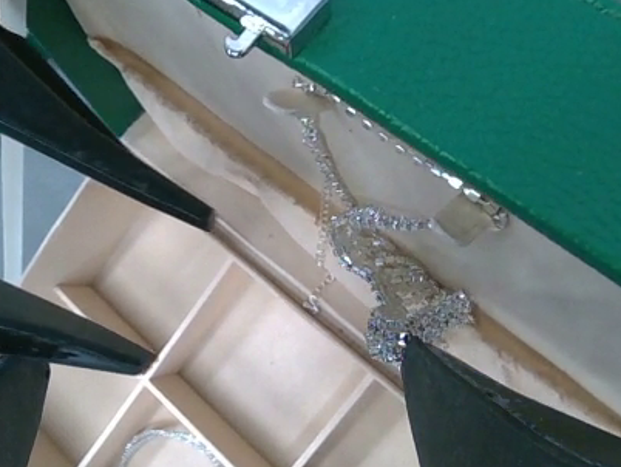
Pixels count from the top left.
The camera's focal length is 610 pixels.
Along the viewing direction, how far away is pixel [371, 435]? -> 28.1 cm from the camera.
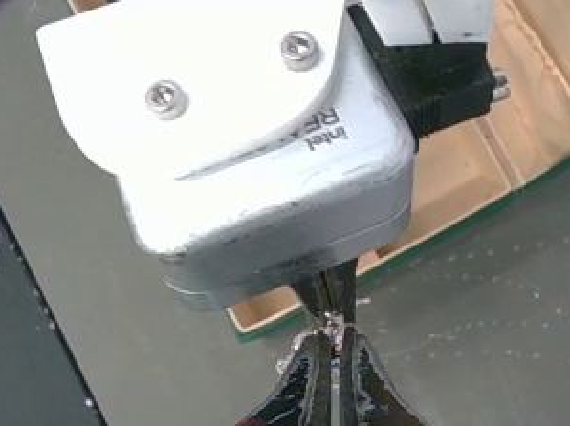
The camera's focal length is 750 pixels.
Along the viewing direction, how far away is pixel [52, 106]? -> 49.5 cm from the camera.
